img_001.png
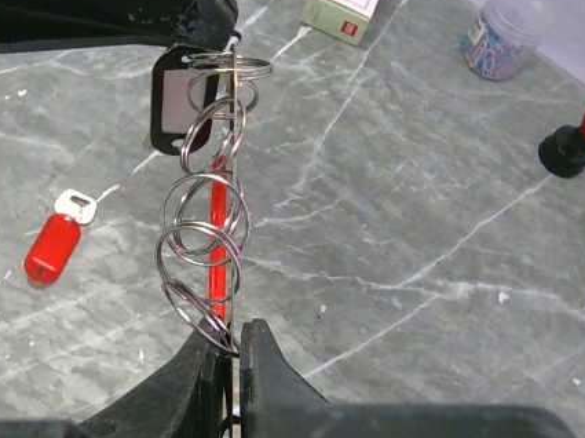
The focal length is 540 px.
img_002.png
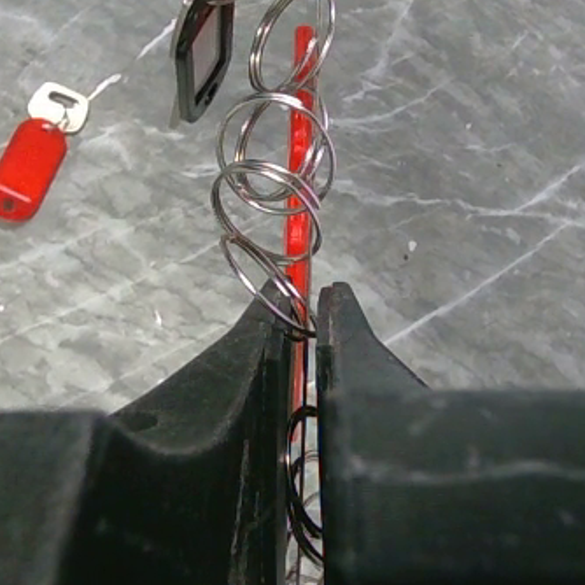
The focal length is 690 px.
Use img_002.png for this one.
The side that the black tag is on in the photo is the left.
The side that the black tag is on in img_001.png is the left.
